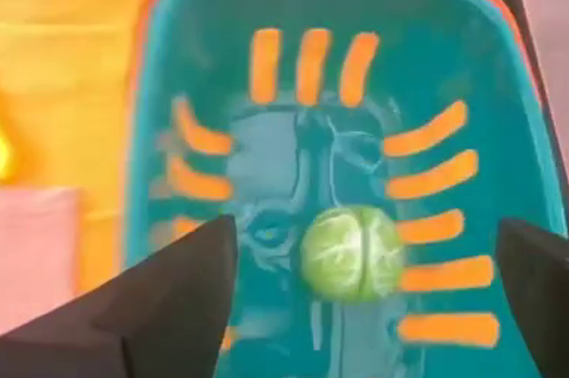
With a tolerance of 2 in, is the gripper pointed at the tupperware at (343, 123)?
yes
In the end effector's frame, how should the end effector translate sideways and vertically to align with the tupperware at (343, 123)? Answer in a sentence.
It's 0.3 in right and 0.8 in down in the gripper's frame.
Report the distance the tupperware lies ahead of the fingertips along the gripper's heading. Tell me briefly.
Approximately 7.0 in.
